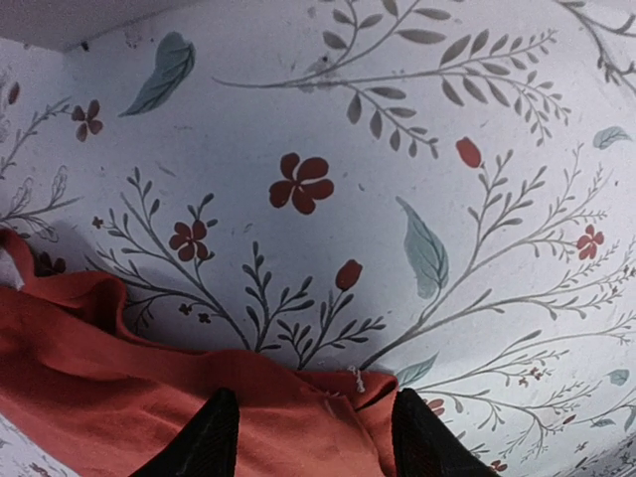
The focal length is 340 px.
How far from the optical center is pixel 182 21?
0.08 m

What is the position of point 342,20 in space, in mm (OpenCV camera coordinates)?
(7, -56, 77)

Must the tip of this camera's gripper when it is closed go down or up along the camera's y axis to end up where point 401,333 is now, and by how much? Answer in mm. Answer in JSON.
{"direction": "up", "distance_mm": 20}

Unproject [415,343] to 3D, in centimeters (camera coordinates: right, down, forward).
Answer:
(3.3, 3.6, 10.3)

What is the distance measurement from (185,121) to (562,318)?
14.5cm

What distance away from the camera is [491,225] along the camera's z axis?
0.303 feet

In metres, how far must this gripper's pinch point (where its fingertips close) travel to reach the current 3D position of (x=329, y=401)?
0.009

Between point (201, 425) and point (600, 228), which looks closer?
point (201, 425)

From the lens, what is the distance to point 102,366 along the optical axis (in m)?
0.09

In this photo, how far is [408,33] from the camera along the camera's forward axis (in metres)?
0.08

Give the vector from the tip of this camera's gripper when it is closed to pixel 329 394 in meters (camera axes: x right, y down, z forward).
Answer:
(0.004, 0.001, 0.009)

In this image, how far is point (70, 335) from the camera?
8.5 centimetres

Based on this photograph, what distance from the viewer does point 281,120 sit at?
0.08 meters

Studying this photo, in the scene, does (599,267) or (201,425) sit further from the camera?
(599,267)

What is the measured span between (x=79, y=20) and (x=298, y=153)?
0.234 ft

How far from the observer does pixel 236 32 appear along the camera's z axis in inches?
3.04

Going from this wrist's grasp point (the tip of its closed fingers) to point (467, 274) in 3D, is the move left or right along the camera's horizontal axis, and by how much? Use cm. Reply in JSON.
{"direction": "right", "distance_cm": 4.7}

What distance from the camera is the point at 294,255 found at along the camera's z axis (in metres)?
0.09

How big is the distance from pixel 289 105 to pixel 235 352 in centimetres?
7.4

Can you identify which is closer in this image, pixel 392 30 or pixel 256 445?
pixel 392 30

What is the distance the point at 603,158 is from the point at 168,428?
185 millimetres

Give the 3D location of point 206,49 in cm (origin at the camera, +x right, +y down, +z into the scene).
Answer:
(-2.9, -4.9, 7.8)

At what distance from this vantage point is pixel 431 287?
0.10m

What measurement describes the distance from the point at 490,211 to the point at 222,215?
3.05 inches
